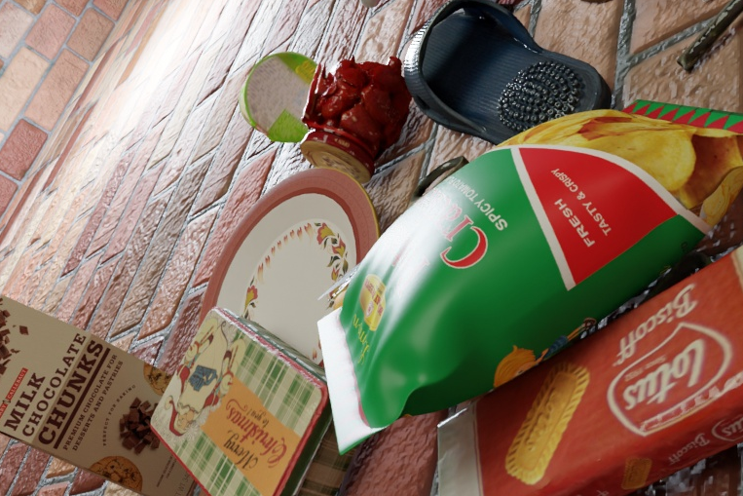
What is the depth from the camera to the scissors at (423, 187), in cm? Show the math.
Edges: (459, 155), (327, 302)
Physical size parallel to the image plane ≈ 14.8 cm
Size in pixels = √((459 − 327)² + (302 − 155)²) = 198 px
Focal length ≈ 890 px
Depth = focal length × physical size / size in pixels = 890 × 14.8 / 198 = 66.5 cm
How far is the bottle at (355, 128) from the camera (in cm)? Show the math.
Edges: (363, 62), (363, 184)
Physical size parallel to the image plane ≈ 11.0 cm
Size in pixels = 184 − 62 = 122 px
Depth = focal length × physical size / size in pixels = 890 × 11.0 / 122 = 80.2 cm
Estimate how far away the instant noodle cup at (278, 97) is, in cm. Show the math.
Edges: (280, 52), (280, 142)
Physical size parallel to the image plane ≈ 10.2 cm
Size in pixels = 142 − 52 = 90 px
Depth = focal length × physical size / size in pixels = 890 × 10.2 / 90 = 100.9 cm
